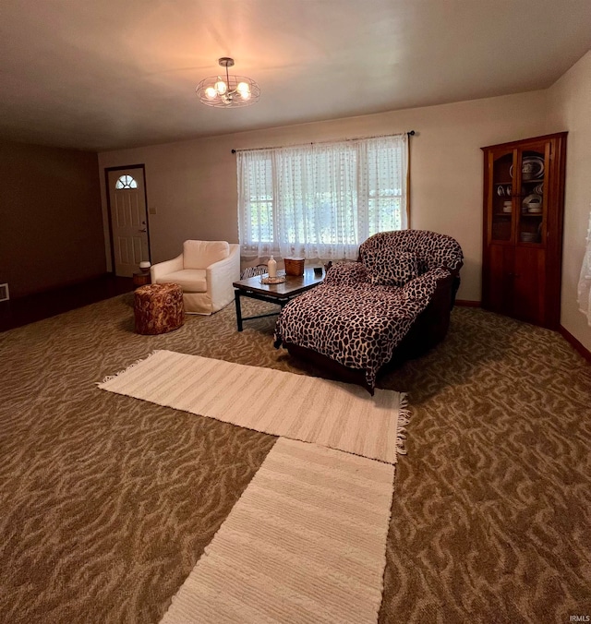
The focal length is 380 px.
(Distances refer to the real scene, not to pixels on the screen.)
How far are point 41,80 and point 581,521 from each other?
4.48m

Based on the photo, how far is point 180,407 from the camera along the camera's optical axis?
2404 mm

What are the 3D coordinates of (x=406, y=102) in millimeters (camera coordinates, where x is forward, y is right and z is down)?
(4188, 1213, -2280)

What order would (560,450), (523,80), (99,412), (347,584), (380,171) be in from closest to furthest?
(347,584) < (560,450) < (99,412) < (523,80) < (380,171)

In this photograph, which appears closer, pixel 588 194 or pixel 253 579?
pixel 253 579

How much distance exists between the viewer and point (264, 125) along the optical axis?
16.4 feet

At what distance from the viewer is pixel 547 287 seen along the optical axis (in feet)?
11.8

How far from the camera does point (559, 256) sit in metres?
3.50

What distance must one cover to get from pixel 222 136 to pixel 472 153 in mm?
3388

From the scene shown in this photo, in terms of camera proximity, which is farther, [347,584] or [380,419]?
[380,419]

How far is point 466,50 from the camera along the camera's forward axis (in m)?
2.80

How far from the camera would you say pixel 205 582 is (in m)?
1.27

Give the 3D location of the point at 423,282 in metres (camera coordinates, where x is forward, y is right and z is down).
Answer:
(2.89, 0.96, -0.22)

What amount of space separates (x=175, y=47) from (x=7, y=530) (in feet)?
9.47

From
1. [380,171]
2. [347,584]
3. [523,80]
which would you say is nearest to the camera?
[347,584]

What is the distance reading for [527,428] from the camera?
207 centimetres

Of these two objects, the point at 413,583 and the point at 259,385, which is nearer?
the point at 413,583

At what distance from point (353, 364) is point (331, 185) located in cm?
317

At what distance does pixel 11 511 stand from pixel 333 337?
1844 millimetres

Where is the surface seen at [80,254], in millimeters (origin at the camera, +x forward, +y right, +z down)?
(6676, -3731, -1003)

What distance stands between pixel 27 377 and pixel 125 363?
0.68 m

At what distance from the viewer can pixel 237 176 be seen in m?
5.54

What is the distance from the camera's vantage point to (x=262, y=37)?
8.20 feet
